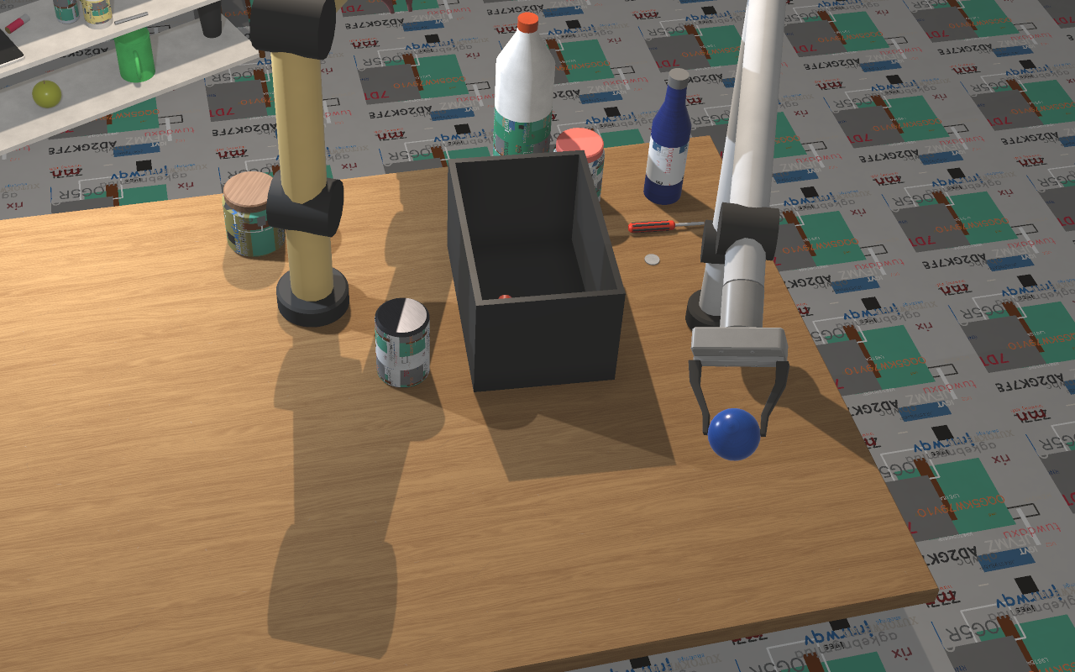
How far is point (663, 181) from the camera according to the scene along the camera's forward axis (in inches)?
93.50

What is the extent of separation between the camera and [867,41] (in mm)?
4105

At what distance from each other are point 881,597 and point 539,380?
0.545 meters

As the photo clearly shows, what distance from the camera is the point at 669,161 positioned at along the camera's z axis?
2.347 metres

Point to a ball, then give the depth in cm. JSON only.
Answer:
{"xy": [734, 434], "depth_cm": 162.0}

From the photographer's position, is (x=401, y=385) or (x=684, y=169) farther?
(x=684, y=169)

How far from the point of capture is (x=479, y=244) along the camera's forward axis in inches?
91.17

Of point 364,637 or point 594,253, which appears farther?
point 594,253

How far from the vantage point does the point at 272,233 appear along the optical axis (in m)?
2.258

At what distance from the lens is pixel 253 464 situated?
6.596 ft

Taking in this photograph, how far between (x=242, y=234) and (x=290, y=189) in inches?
9.52

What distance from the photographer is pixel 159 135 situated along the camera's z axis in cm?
368.7

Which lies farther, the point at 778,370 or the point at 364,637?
the point at 364,637

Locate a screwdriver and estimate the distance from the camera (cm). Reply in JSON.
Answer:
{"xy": [658, 226], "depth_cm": 235.5}

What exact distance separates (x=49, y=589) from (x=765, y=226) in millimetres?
965

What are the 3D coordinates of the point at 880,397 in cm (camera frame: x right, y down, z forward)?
(72.1, 13.0, 320.8)

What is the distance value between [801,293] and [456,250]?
1417 millimetres

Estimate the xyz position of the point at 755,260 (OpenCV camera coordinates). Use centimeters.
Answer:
(24.3, -8.4, 170.3)

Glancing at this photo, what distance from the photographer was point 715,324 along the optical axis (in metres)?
2.186
